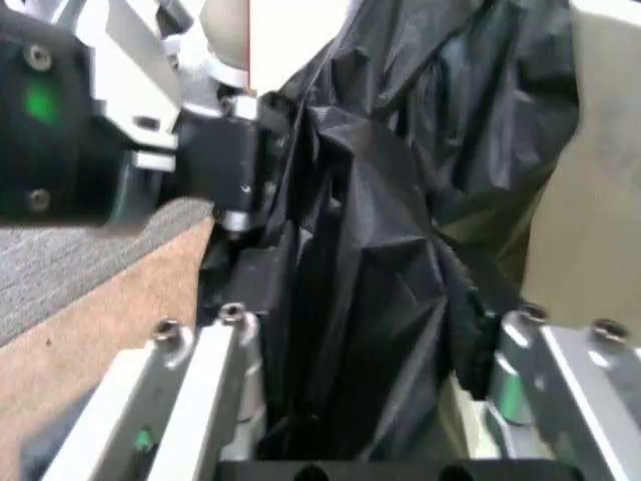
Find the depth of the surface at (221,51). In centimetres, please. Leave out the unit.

103.0

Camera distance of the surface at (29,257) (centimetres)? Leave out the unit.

59.8

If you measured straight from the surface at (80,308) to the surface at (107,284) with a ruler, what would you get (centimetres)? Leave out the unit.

5.2

